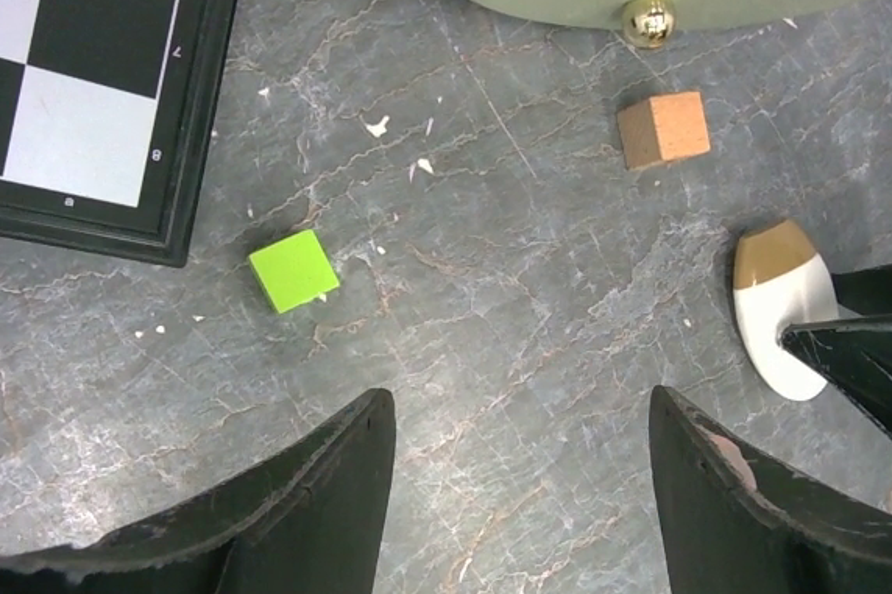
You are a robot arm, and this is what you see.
Would a 20 cm advance of the TCP along its approach vector fall short of the chessboard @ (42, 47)?
A) Yes
B) No
B)
Going 40 cm along the direction the fingers point: short of the tan cube still?
A) Yes
B) No
B)
Which direction and how far sideways to align the fingertips with the tan cube?
A) right: 6 cm
B) left: 6 cm
A)
